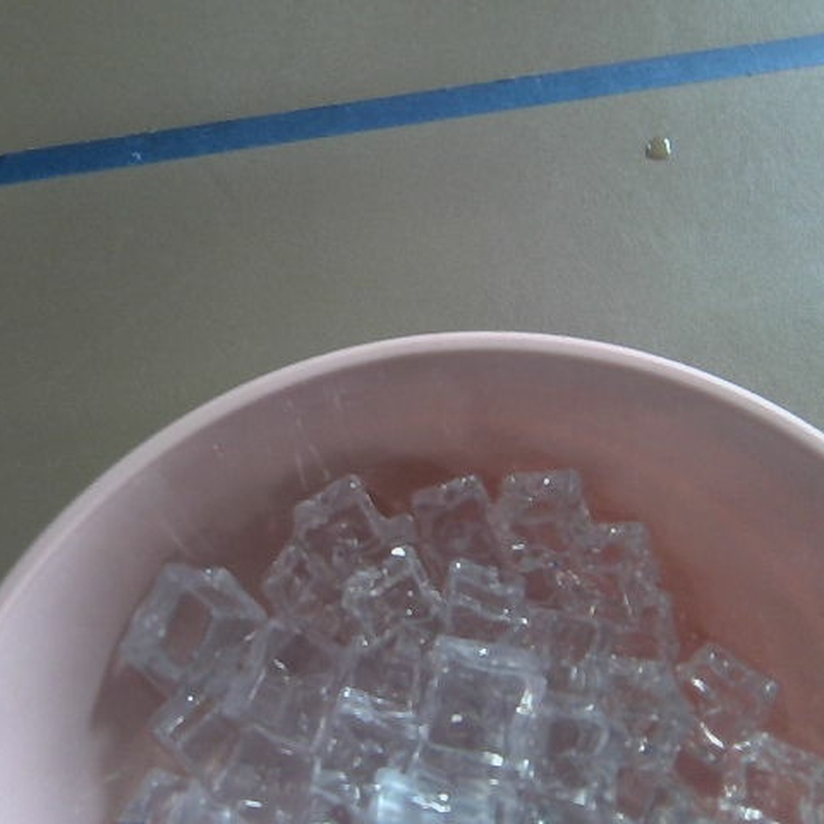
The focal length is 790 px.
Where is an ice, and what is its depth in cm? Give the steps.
Position in the image: (194, 613)
Opposite edges: (134, 666), (233, 576)
Span in the image = √((233 - 134)² + (666 - 576)²) = 134 px
True span ≈ 3.1 cm
Distance = focal length × true span / span in the image = 790 × 3.1 / 134 = 18.3 cm
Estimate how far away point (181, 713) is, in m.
0.187
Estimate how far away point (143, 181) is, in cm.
25.0
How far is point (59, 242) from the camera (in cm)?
24.7
